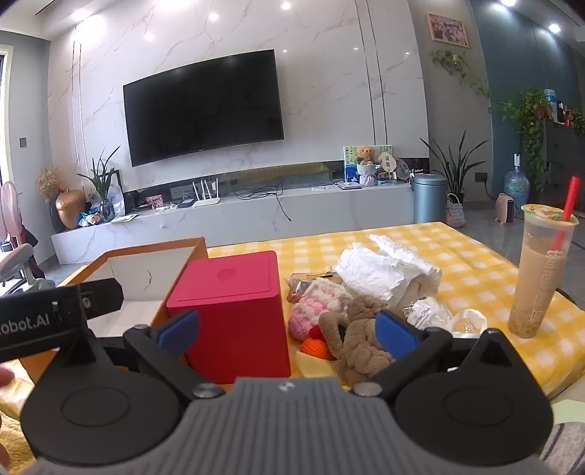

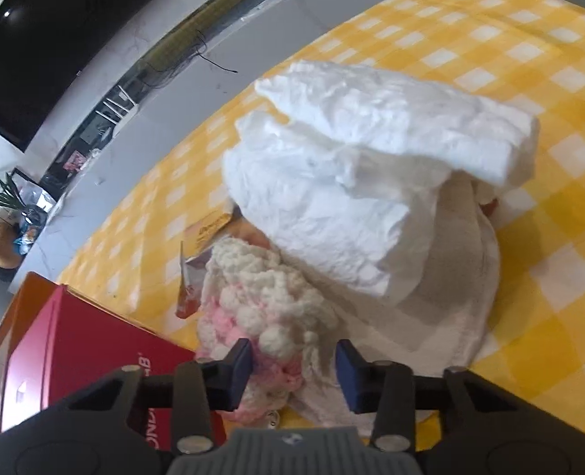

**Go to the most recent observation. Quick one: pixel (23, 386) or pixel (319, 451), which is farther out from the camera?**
pixel (23, 386)

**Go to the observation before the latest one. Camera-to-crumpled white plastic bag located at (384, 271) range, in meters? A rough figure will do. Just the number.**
0.33

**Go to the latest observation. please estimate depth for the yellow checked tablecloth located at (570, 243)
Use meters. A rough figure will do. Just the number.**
0.12

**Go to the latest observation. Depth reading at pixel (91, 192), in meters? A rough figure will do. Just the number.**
1.49

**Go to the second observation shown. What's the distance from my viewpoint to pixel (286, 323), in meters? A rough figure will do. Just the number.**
0.13

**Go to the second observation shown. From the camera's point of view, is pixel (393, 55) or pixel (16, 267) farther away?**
pixel (16, 267)

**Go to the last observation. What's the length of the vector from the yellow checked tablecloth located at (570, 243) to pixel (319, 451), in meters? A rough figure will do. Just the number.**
0.15

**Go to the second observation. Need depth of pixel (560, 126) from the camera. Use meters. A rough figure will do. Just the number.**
0.15

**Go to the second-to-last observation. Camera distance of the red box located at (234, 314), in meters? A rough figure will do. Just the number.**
0.24

